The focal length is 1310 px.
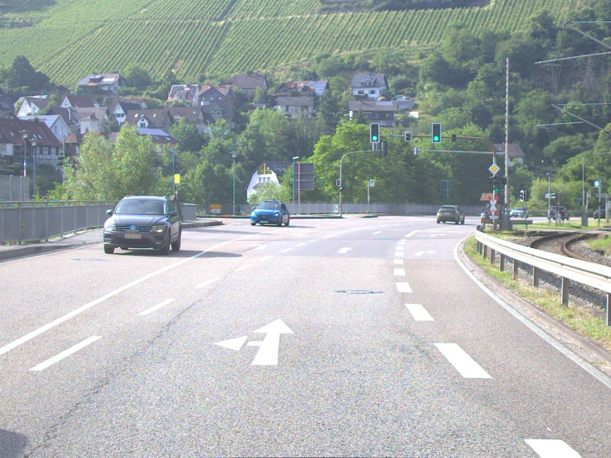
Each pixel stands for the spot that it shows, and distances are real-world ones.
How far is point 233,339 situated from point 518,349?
3.20 m

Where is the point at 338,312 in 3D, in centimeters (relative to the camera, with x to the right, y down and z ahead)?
(48, 121, 1903)

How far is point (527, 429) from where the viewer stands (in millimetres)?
9067

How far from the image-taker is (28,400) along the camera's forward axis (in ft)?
33.3

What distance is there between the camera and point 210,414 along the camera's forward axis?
378 inches

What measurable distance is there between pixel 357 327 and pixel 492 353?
300 centimetres

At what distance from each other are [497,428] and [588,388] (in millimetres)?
2480

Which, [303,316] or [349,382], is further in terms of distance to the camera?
[303,316]

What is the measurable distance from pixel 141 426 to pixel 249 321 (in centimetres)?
817

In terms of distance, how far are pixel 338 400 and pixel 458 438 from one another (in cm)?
184

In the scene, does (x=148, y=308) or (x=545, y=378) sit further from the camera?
(x=148, y=308)

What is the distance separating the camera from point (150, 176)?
64.0 meters

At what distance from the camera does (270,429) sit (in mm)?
9039

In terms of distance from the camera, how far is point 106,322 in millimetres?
16569

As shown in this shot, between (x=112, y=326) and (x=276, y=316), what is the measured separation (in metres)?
2.70

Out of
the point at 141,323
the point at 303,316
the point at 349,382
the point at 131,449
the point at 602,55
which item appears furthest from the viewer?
the point at 602,55

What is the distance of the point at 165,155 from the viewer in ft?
213

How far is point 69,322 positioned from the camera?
1657 cm

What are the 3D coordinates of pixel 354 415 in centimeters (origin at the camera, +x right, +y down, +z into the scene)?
(36, 138, 974)

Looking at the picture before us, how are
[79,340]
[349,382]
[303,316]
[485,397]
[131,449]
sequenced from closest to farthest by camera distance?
[131,449] → [485,397] → [349,382] → [79,340] → [303,316]

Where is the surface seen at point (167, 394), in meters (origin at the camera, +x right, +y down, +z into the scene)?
(-1.11, 1.33, 10.58)

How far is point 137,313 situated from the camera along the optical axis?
18188 mm

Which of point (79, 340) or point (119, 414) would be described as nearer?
point (119, 414)
